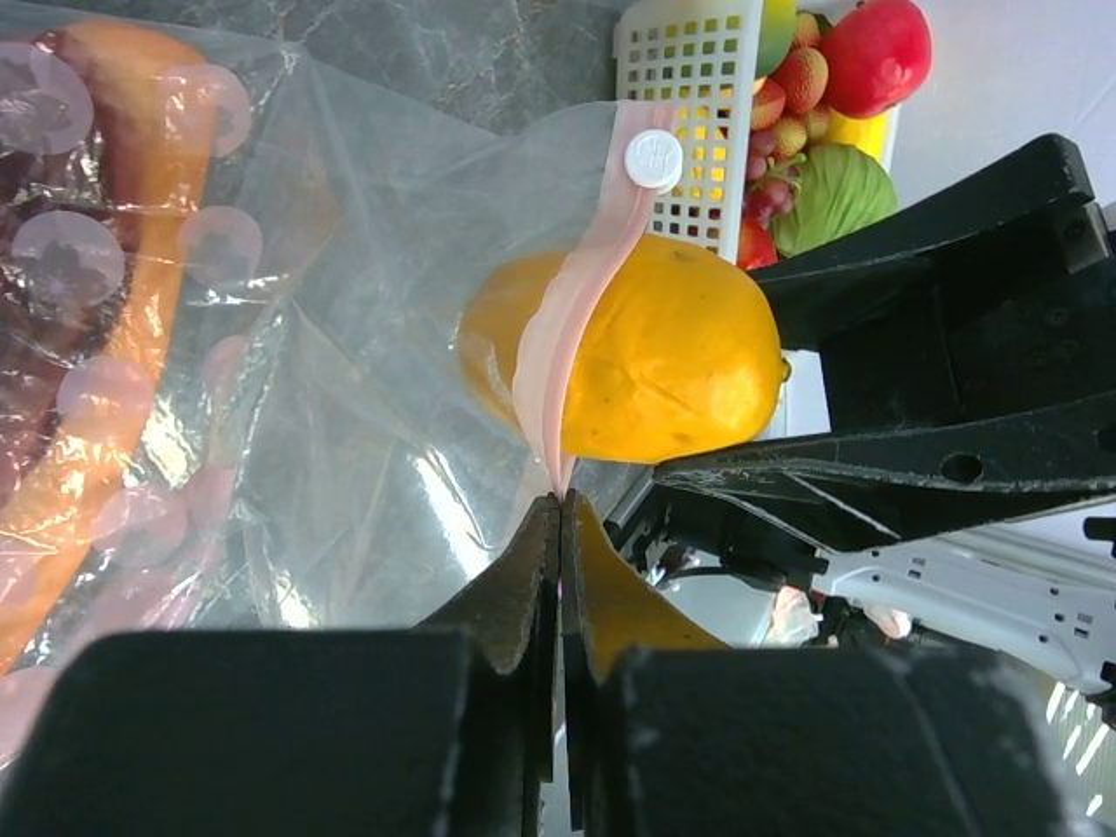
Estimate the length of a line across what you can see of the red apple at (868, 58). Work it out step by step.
Real size ~ 7.2 cm
Endpoints: (828, 63), (931, 52)
Size in the image = sqrt((931 - 828)**2 + (63 - 52)**2) = 104 px
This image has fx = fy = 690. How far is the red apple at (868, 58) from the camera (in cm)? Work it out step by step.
Depth = focal length * real size / size in the image = 690 * 7.2 / 104 = 47.8 cm
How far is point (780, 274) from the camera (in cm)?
21.1
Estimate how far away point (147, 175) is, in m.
0.21
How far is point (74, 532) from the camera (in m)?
0.23
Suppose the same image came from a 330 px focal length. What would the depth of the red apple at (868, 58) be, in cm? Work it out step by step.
Depth = focal length * real size / size in the image = 330 * 7.2 / 104 = 22.8 cm
